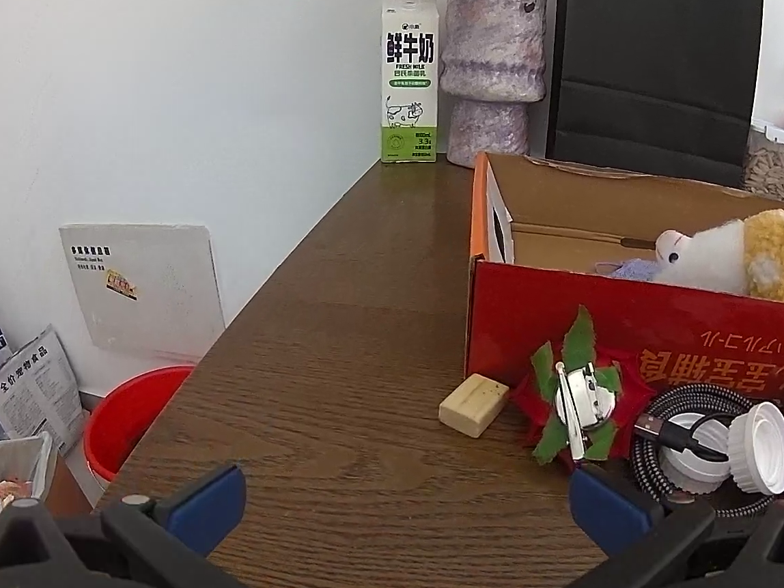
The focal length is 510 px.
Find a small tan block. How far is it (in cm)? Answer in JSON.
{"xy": [473, 402], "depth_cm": 24.0}
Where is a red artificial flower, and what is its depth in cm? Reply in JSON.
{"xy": [576, 404], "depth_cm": 21.4}
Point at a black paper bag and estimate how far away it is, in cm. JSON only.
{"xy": [651, 57], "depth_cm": 49.5}
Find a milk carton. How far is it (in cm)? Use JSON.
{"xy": [409, 85], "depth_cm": 59.1}
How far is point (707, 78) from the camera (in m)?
0.485
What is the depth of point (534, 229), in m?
0.439
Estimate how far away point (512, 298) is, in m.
0.232
